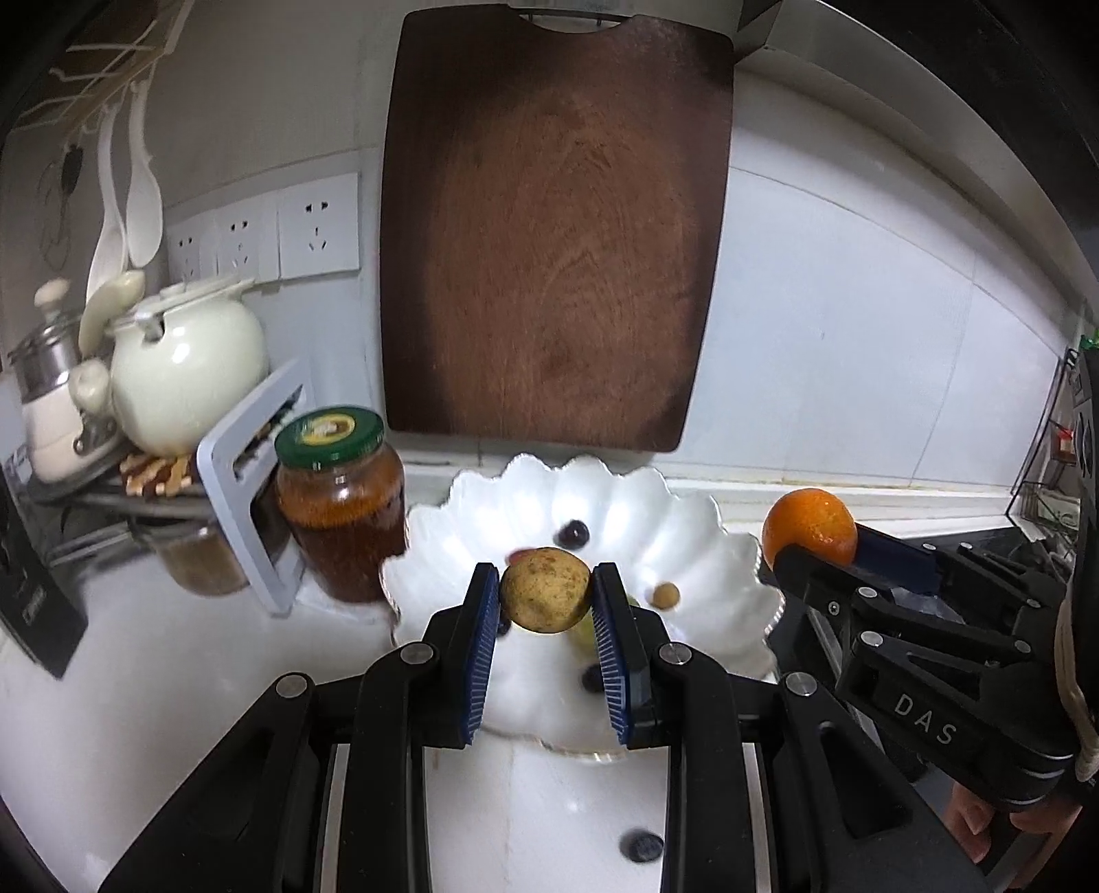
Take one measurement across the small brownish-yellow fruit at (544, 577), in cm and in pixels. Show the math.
True size ~ 2.4 cm
Edges: (544, 547), (544, 632)
Size in the image = 632 - 547 = 85 px
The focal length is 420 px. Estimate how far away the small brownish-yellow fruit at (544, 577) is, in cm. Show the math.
Depth = focal length * true size / size in the image = 420 * 2.4 / 85 = 11.9 cm
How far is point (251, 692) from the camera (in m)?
0.228
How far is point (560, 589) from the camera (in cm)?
11.1
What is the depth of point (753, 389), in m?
0.380
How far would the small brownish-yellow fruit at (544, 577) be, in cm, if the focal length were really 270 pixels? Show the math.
Depth = focal length * true size / size in the image = 270 * 2.4 / 85 = 7.6 cm
